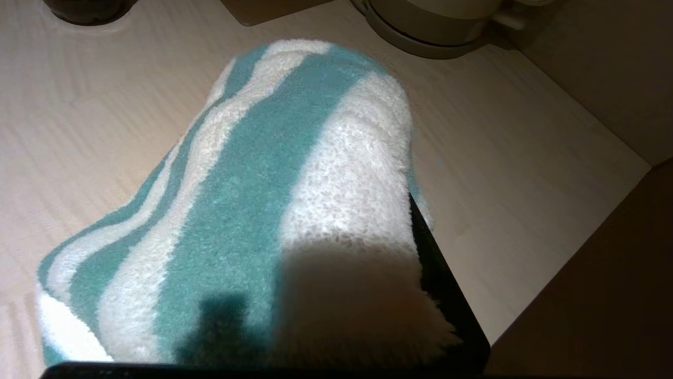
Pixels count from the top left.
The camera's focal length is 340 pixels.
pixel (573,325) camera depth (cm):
23
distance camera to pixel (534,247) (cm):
28
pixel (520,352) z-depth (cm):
24
